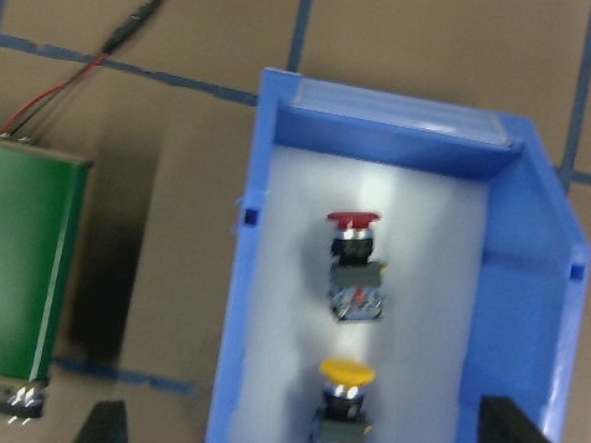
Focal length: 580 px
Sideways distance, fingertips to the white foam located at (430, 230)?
right by 118 millimetres
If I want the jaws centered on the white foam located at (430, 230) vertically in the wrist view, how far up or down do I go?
up by 8 millimetres
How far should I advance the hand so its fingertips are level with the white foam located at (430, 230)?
~279 millimetres
